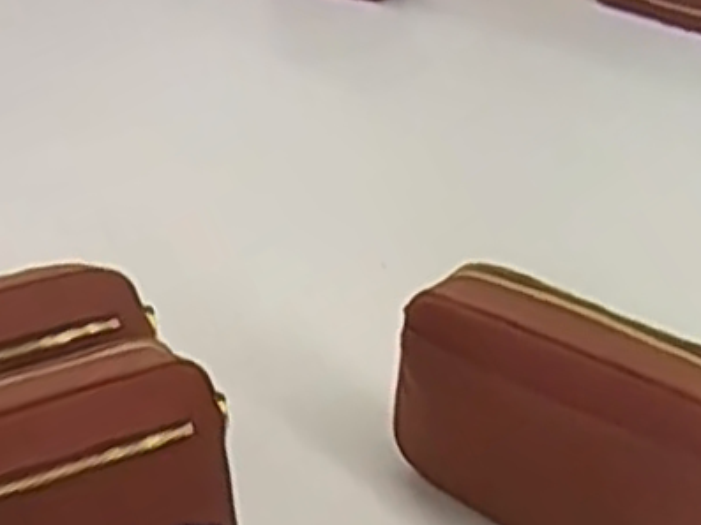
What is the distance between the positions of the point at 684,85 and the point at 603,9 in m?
0.236

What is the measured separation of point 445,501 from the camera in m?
0.635

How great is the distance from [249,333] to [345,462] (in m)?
0.157

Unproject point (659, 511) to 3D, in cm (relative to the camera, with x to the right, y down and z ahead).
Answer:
(14.7, 11.8, 55.2)

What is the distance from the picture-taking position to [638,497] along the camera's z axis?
1.833 ft

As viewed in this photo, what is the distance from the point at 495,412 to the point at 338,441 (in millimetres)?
113

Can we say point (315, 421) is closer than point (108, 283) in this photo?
No

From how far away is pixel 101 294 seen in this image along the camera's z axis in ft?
1.945

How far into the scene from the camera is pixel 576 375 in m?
0.561

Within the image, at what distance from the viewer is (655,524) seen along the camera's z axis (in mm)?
555

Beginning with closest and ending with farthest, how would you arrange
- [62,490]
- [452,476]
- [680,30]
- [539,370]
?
[62,490]
[539,370]
[452,476]
[680,30]

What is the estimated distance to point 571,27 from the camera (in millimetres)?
1268

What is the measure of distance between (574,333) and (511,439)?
0.074 m

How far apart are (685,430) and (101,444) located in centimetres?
26.8

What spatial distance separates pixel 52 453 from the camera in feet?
1.649

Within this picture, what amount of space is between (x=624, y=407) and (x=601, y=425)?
0.017 m

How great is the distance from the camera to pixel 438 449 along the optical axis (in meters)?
0.631

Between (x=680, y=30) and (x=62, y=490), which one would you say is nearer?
(x=62, y=490)

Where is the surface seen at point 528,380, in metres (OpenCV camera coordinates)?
(0.090, 0.060, 0.579)

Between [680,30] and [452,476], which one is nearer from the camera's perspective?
[452,476]

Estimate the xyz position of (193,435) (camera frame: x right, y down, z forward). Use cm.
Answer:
(-7.4, 8.2, 53.2)

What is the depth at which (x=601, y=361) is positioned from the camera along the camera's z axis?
1.814 feet

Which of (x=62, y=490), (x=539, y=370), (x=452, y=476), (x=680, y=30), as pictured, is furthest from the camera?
(x=680, y=30)
